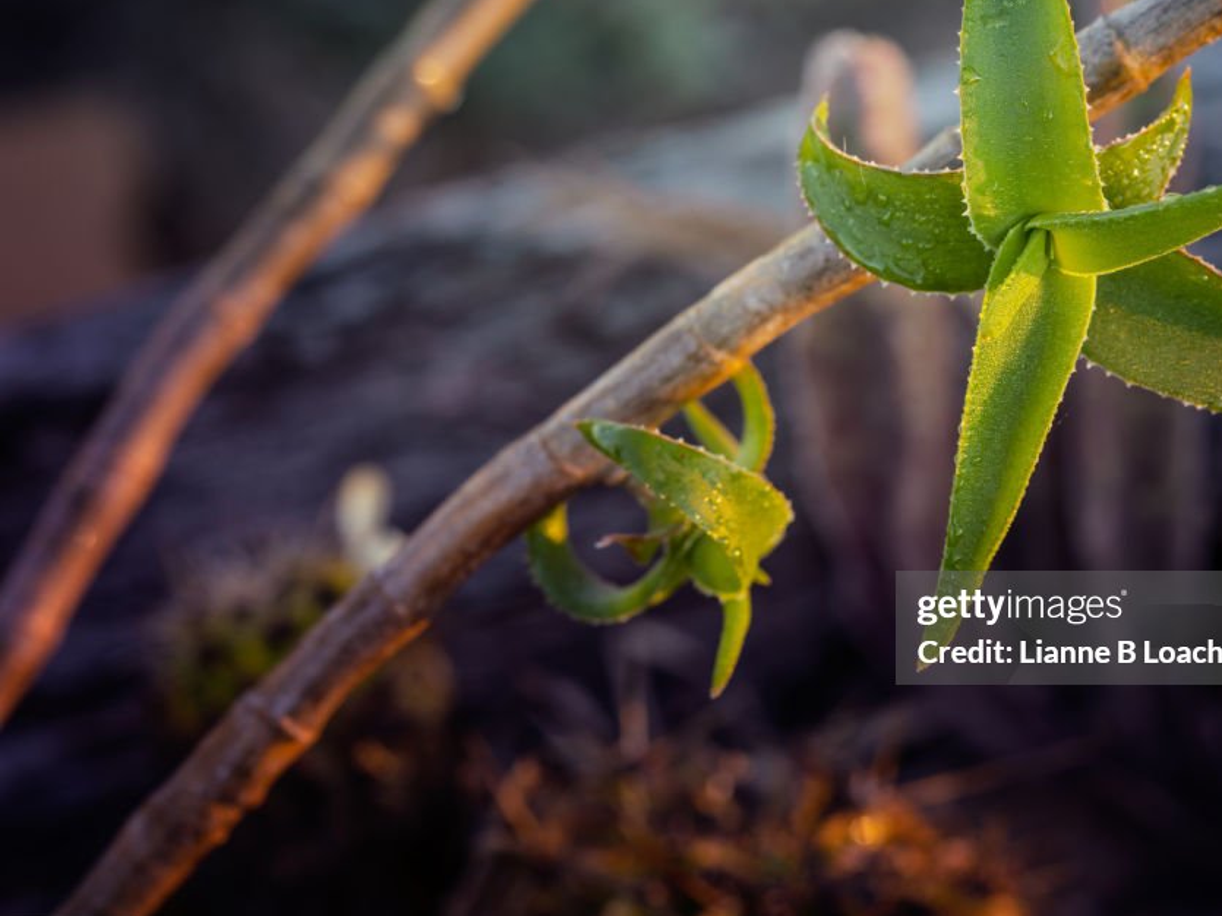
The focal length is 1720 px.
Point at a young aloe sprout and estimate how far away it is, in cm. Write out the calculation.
Location: (679, 520)
Endpoints: (583, 619), (771, 411)
Size in the image = √((771 − 583)² + (619 − 411)²) = 280 px
Actual size ≈ 5.9 cm
Depth = focal length × actual size ÷ size in the image = 1720 × 5.9 ÷ 280 = 36.2 cm
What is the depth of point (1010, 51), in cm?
29.8
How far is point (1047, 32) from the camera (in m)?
0.298
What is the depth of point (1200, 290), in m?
0.318
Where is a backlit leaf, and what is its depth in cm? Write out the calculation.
Location: (1010, 401)
Endpoints: (941, 641), (1044, 233)
Size in the image = √((1044 − 941)² + (641 − 233)²) = 421 px
Actual size ≈ 7.4 cm
Depth = focal length × actual size ÷ size in the image = 1720 × 7.4 ÷ 421 = 30.2 cm
